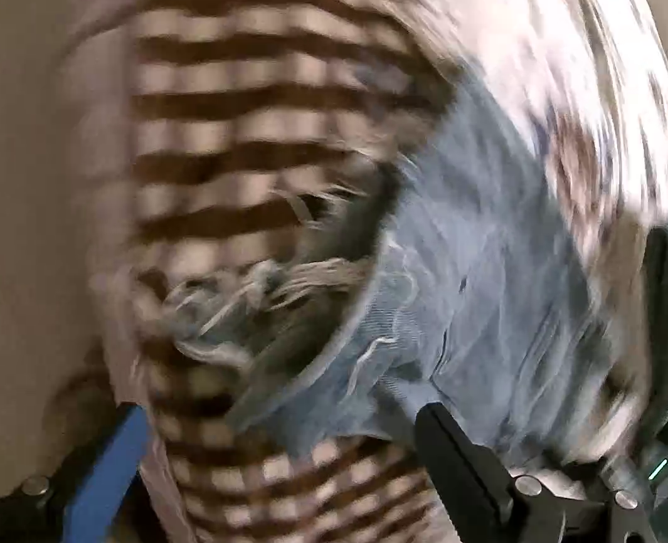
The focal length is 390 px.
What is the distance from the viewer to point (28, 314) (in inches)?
18.17

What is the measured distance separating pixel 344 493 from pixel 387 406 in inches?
2.79

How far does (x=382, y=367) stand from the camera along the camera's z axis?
20.1cm

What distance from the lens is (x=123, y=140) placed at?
0.528ft

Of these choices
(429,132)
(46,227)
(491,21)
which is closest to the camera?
(429,132)

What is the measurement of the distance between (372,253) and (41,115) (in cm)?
59.6

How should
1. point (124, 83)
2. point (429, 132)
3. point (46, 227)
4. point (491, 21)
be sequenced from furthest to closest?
point (46, 227), point (491, 21), point (429, 132), point (124, 83)

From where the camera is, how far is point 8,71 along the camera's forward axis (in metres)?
0.399

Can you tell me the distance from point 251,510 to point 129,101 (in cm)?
23.9

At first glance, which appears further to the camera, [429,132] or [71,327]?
[71,327]

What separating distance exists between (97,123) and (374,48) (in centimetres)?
16.1

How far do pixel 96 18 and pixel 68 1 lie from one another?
547 mm

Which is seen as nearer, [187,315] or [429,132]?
[187,315]

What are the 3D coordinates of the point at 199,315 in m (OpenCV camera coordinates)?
(-0.063, 0.021, 0.172)

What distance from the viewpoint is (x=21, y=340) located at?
457 millimetres

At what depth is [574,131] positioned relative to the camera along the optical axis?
354mm

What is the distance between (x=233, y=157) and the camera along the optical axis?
169 mm

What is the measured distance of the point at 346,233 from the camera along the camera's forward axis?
0.632 ft

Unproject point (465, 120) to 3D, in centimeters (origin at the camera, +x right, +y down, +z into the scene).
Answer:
(8.5, -9.5, 22.1)

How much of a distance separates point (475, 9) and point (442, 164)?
177 mm

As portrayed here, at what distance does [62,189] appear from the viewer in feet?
1.578

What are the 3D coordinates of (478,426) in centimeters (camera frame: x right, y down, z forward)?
(11.9, 12.0, 27.6)
